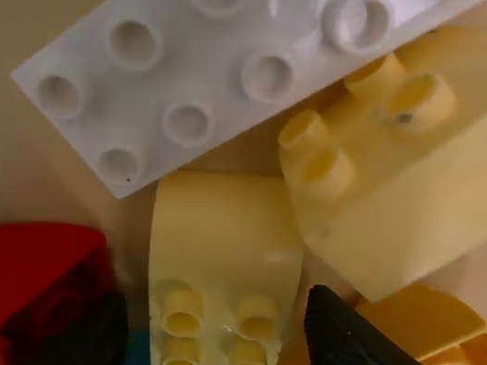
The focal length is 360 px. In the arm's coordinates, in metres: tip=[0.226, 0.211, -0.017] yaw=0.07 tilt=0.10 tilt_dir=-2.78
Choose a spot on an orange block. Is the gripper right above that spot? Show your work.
Orange block: at (423, 326)
Spot straight below the gripper: (217, 308)
Offset right in the picture ≈ 0.050 m
Offset up in the picture ≈ 0.001 m
Picture right, in the arm's axes = (cos(yaw), sin(yaw)) = (cos(0.07), sin(0.07)) = (0.998, 0.070)
Picture up, in the arm's axes = (-sin(yaw), cos(yaw)) = (-0.070, 0.998)
Move = offset right * picture right + offset up * picture up = 0.050 * (0.998, 0.070) + 0.001 * (-0.070, 0.998) = (0.050, 0.004) m
New position = tip + move = (0.226, 0.211) + (0.050, 0.004) = (0.276, 0.215) m
Length of the move = sqrt(0.050^2 + 0.004^2) = 0.050 m
Lined up (within 0.02 m)? 0.050 >= 0.02, so no
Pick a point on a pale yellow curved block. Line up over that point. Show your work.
Pale yellow curved block: at (224, 239)
Spot straight below the gripper: (217, 308)
Offset right in the picture ≈ 0.002 m
Offset up in the picture ≈ 0.028 m
Picture right, in the arm's axes = (cos(yaw), sin(yaw)) = (cos(0.07), sin(0.07)) = (0.998, 0.070)
Picture up, in the arm's axes = (-sin(yaw), cos(yaw)) = (-0.070, 0.998)
Move = offset right * picture right + offset up * picture up = 0.002 * (0.998, 0.070) + 0.028 * (-0.070, 0.998) = (0.000, 0.028) m
New position = tip + move = (0.226, 0.211) + (0.000, 0.028) = (0.226, 0.239) m
Length of the move = sqrt(0.000^2 + 0.028^2) = 0.028 m
Lined up before the move (within 0.02 m)? 0.028 >= 0.02, so no
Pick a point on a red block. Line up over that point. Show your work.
Red block: at (16, 284)
Spot straight below the gripper: (217, 308)
Offset right in the picture ≈ -0.043 m
Offset up in the picture ≈ 0.019 m
Picture right, in the arm's axes = (cos(yaw), sin(yaw)) = (cos(0.07), sin(0.07)) = (0.998, 0.070)
Picture up, in the arm's axes = (-sin(yaw), cos(yaw)) = (-0.070, 0.998)
Move = offset right * picture right + offset up * picture up = -0.043 * (0.998, 0.070) + 0.019 * (-0.070, 0.998) = (-0.044, 0.016) m
New position = tip + move = (0.226, 0.211) + (-0.044, 0.016) = (0.182, 0.227) m
Length of the move = sqrt((-0.044)^2 + 0.016^2) = 0.047 m
Lined up before the move (within 0.02 m)? 0.047 >= 0.02, so no
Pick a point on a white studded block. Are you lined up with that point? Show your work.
White studded block: at (190, 66)
Spot straight below the gripper: (217, 308)
Offset right in the picture ≈ -0.005 m
Offset up in the picture ≈ 0.062 m
Picture right, in the arm's axes = (cos(yaw), sin(yaw)) = (cos(0.07), sin(0.07)) = (0.998, 0.070)
Picture up, in the arm's axes = (-sin(yaw), cos(yaw)) = (-0.070, 0.998)
Move = offset right * picture right + offset up * picture up = -0.005 * (0.998, 0.070) + 0.062 * (-0.070, 0.998) = (-0.009, 0.062) m
New position = tip + move = (0.226, 0.211) + (-0.009, 0.062) = (0.217, 0.273) m
Length of the move = sqrt((-0.009)^2 + 0.062^2) = 0.063 m
Lined up (within 0.02 m)? 0.063 >= 0.02, so no
